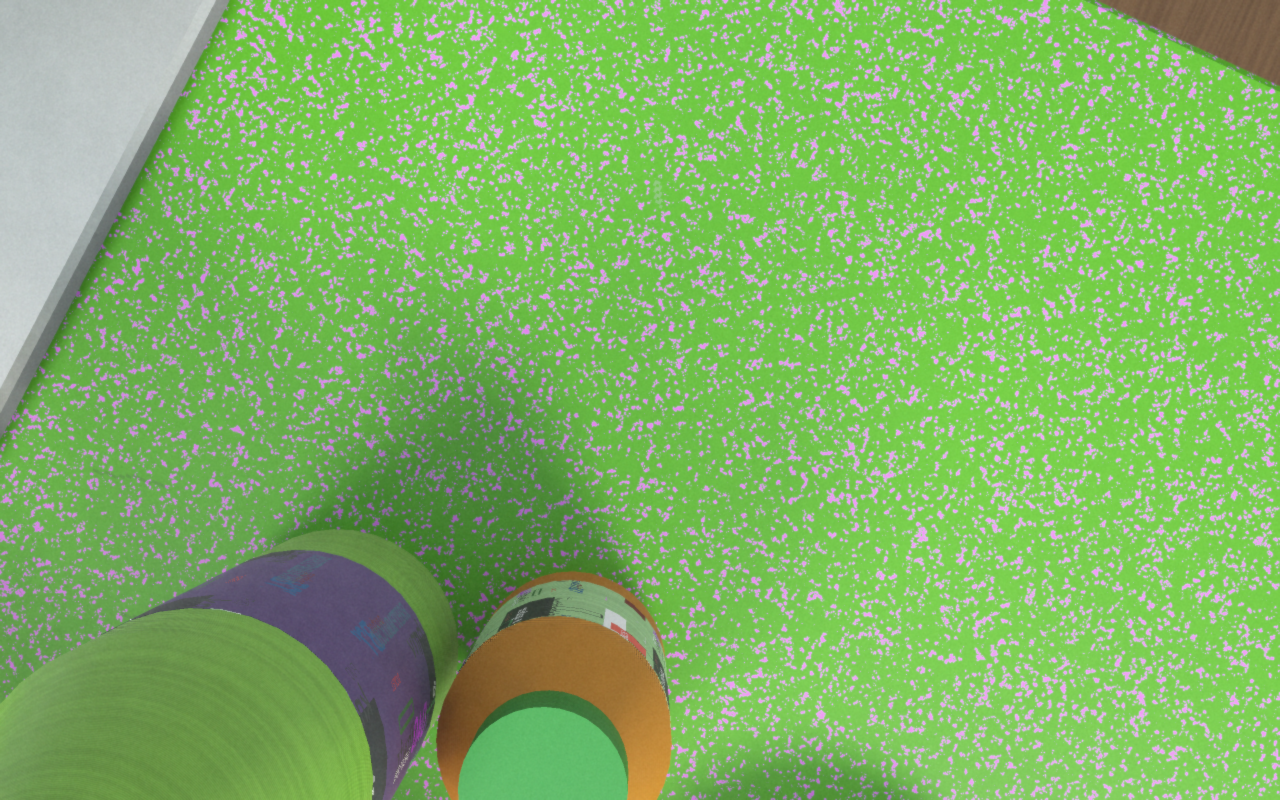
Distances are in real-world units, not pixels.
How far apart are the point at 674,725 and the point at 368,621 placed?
10.6 centimetres

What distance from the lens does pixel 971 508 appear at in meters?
0.360

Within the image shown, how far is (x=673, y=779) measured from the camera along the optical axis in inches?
14.24

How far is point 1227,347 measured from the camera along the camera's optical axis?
1.177 feet

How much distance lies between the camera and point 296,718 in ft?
0.721

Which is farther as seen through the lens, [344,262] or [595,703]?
[344,262]

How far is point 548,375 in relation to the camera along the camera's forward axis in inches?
14.13

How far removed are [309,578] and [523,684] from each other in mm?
50

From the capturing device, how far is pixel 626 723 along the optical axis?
0.273m

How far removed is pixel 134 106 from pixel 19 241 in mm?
43

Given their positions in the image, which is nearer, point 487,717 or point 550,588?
point 487,717

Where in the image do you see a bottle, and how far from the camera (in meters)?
(560, 699), 0.261 meters

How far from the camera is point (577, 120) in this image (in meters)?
0.357

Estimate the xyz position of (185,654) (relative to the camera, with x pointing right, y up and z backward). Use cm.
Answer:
(-6.9, -3.8, -21.8)

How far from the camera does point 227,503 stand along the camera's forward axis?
36.0cm

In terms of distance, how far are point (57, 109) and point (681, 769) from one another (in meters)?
0.221

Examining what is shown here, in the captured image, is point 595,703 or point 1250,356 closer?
point 595,703

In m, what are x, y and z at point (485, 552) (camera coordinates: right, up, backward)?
(-0.039, -0.038, -0.360)
